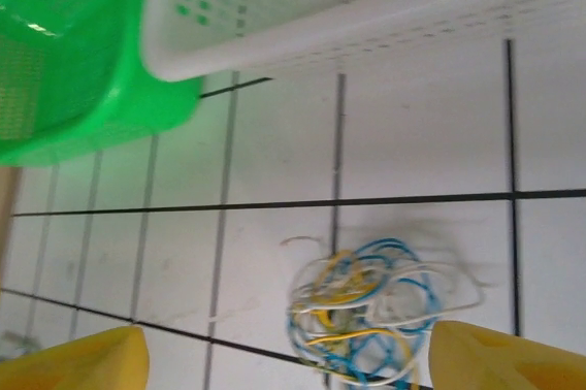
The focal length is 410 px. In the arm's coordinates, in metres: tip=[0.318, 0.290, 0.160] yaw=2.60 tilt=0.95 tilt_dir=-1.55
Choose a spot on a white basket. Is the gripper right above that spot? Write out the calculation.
White basket: at (275, 10)
Where the gripper would land: (460, 329)
Gap right in the image ≈ -0.085 m
Gap up in the image ≈ 0.215 m
Image right, in the arm's axes = (cos(yaw), sin(yaw)) = (cos(2.60), sin(2.60)) = (-0.857, 0.516)
Image up, in the arm's axes = (-sin(yaw), cos(yaw)) = (-0.516, -0.857)
Move = gap right * image right + gap up * image up = -0.085 * (-0.857, 0.516) + 0.215 * (-0.516, -0.857) = (-0.038, -0.228) m
New position = tip + move = (0.318, 0.290) + (-0.038, -0.228) = (0.280, 0.062) m
Length of the move = sqrt((-0.038)^2 + (-0.228)^2) = 0.231 m
Lined up (within 0.02 m)? 0.231 >= 0.02, so no
